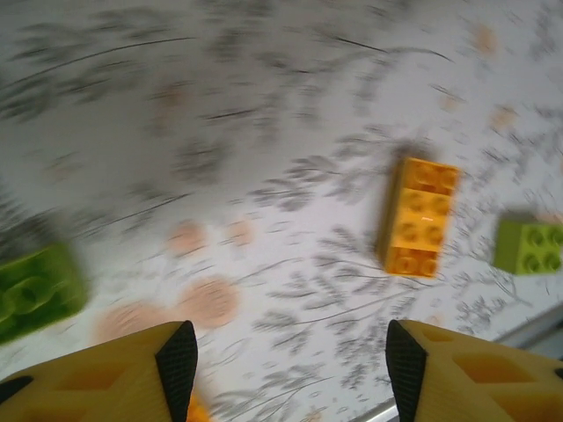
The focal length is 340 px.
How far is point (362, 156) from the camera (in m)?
0.189
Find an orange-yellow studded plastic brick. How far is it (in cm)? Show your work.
Position in the image: (415, 221)
Opposite edges: (403, 274), (428, 162)
Size in the image = sqrt((428 - 403)^2 + (274 - 162)^2) = 115 px
Actual size: about 6.1 cm
Distance from the camera = focal length * actual size / size in the image = 340 * 6.1 / 115 = 18.0 cm
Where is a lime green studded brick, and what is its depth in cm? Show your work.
Position in the image: (529, 246)
Opposite edges: (526, 273), (530, 223)
Size in the image = sqrt((530 - 526)^2 + (273 - 223)^2) = 50 px
Actual size: about 3.0 cm
Distance from the camera = focal length * actual size / size in the image = 340 * 3.0 / 50 = 20.4 cm
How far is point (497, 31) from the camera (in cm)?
19.6
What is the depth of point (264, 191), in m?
0.180
